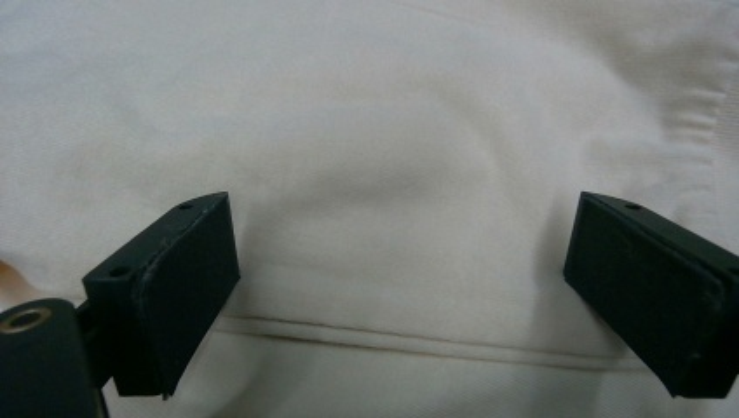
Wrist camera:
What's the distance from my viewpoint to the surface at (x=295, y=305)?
9.8 cm

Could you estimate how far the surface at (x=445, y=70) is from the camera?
12.9 cm

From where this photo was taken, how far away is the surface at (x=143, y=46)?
14.0 cm

